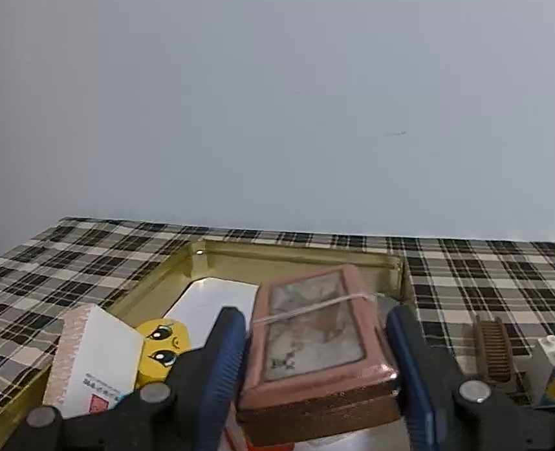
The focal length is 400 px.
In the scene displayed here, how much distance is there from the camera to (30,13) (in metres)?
0.491

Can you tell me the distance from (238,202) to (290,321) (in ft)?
1.357

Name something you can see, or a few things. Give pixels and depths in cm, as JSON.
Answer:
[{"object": "brown comb", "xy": [494, 351], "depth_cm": 23.9}, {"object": "yellow face brick", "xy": [160, 347], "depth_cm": 22.5}, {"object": "pink-edged white box", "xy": [94, 360], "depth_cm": 18.0}, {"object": "flat copper-pink tin", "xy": [315, 347], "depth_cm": 10.2}, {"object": "gold tray", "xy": [299, 253], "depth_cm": 34.1}]

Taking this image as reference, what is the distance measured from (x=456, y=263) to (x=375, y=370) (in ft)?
1.217

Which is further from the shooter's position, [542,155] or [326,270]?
[542,155]

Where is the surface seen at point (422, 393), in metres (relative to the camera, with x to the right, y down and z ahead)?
(0.031, 0.037, 0.076)

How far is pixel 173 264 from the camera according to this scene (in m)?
0.326

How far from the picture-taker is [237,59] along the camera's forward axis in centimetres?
46.4

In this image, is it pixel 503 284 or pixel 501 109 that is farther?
pixel 501 109

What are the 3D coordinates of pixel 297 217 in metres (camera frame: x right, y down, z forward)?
(0.026, -0.010, 0.516)

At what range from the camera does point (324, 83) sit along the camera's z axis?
17.86 inches

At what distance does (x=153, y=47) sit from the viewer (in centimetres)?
47.7

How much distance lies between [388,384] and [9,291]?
1.348 ft

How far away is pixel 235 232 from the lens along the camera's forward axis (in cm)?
51.7

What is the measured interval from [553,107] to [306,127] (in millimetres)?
326

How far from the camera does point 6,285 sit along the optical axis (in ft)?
1.186

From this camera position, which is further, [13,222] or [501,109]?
[13,222]

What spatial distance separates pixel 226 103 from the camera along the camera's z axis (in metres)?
0.484
